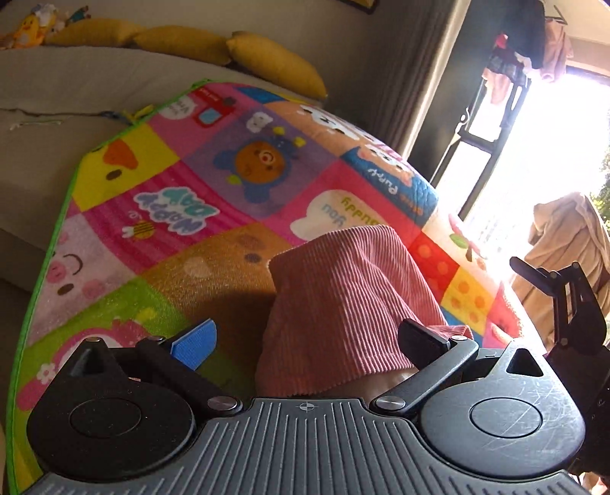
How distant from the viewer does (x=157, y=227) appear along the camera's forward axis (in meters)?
0.34

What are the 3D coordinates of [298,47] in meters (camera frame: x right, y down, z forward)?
(-0.027, -0.894, 1.007)

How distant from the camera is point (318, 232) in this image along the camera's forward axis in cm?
43.8

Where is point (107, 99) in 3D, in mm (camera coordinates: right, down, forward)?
(-735, -570, 757)

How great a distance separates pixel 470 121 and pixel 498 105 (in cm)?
73.2

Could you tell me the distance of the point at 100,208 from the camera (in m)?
0.34

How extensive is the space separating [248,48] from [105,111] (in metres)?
0.56

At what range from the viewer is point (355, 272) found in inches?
8.59

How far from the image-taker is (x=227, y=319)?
0.788ft

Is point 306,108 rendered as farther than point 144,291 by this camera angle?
Yes

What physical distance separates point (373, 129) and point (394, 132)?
0.387ft

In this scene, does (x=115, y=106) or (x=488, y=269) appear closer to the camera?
(x=488, y=269)

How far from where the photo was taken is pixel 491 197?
2.31m

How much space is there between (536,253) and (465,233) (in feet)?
1.83

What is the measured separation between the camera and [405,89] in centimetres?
79.3

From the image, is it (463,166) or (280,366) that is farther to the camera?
(463,166)

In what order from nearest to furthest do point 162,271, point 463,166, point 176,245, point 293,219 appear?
1. point 162,271
2. point 176,245
3. point 293,219
4. point 463,166

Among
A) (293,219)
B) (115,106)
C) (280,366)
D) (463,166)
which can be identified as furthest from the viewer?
(463,166)

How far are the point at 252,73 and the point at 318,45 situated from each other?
39.2 cm

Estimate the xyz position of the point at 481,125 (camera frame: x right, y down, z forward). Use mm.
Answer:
(1892, -1362, 2418)

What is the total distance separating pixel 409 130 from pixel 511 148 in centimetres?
217.8

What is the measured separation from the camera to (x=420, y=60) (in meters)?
0.72

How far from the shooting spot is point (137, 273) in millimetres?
260
